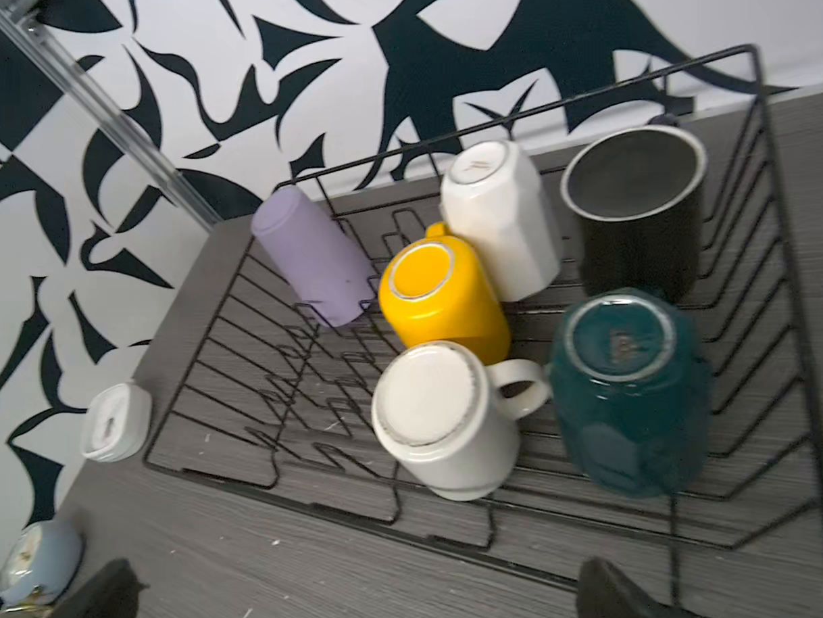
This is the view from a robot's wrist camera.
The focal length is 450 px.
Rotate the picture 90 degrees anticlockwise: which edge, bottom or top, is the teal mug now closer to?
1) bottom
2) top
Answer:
2
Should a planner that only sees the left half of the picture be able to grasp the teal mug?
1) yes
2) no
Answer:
2
